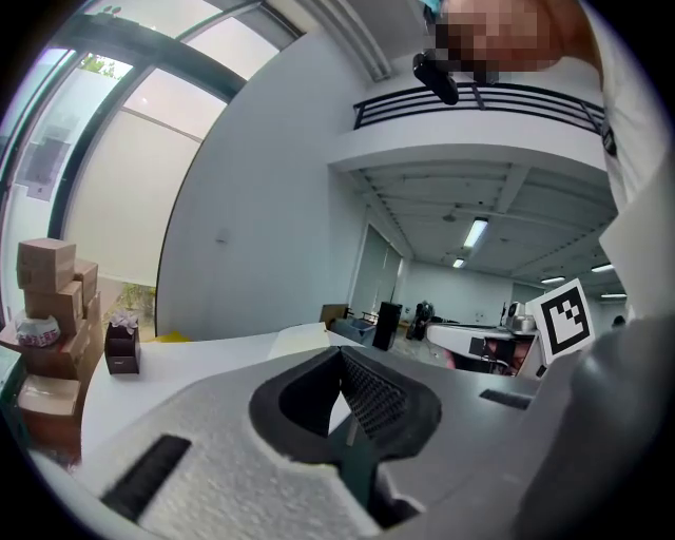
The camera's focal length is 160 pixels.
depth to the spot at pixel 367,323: 237.9 centimetres
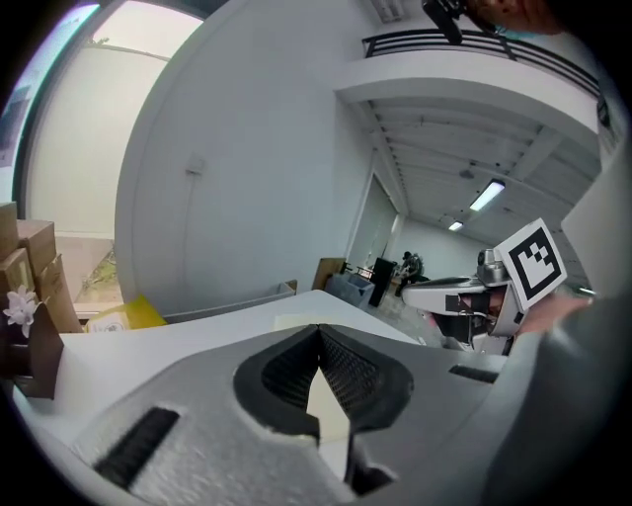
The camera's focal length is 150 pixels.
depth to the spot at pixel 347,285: 177.0 centimetres
